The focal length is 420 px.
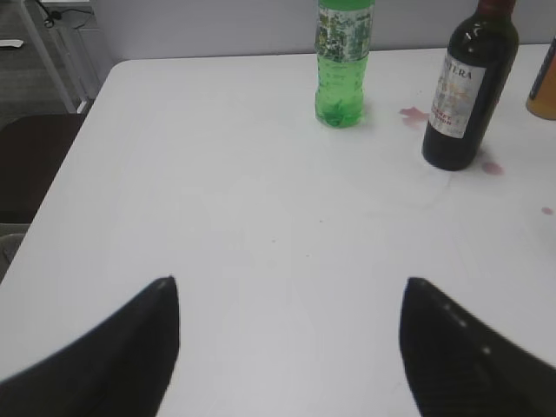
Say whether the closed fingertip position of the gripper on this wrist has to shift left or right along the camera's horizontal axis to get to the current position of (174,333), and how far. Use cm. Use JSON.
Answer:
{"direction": "left", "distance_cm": 3.1}

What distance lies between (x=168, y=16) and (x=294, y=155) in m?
0.33

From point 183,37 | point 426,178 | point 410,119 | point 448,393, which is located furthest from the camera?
point 183,37

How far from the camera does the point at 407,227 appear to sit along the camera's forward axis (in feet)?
1.51

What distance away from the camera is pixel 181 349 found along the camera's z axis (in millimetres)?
379

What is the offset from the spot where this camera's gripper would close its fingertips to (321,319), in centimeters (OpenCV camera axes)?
(3.6, 8.1, 27.2)

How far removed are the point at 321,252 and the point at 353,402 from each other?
14.7 centimetres

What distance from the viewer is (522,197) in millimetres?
483

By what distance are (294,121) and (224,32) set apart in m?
0.23

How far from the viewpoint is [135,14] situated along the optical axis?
68.3 centimetres

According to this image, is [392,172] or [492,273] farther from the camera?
[392,172]

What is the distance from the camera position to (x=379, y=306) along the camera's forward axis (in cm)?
39.9

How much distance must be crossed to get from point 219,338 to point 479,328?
0.33 meters

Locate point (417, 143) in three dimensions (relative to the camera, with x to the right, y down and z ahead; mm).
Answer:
(177, -68, 554)

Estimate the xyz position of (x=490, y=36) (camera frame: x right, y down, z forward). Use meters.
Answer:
(0.196, -0.149, 0.402)

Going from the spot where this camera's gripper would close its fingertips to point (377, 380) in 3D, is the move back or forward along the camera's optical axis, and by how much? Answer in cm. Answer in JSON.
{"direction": "forward", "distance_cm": 23.3}

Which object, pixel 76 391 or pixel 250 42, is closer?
pixel 76 391

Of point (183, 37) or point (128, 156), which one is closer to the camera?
point (128, 156)

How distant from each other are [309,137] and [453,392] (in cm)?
50.0

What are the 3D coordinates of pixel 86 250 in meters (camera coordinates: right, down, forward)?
(-0.208, 0.058, 0.459)

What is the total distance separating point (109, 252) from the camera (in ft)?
1.49

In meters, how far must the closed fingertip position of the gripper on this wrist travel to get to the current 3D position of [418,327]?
0.04

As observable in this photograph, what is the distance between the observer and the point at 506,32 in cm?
40.0

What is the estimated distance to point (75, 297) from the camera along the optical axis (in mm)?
420

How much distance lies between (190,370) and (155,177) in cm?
25.1

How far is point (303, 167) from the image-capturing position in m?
0.53

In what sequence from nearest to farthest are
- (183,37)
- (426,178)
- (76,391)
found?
1. (76,391)
2. (426,178)
3. (183,37)
